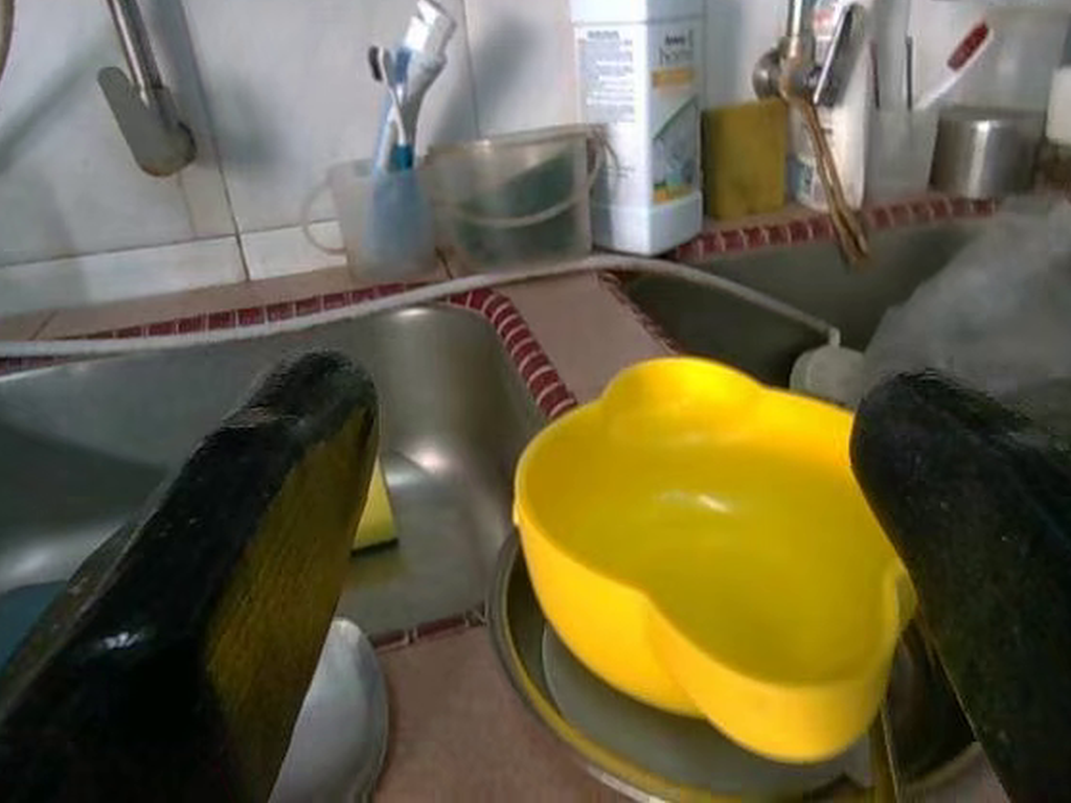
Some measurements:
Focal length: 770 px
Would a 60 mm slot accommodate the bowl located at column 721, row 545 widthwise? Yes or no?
no
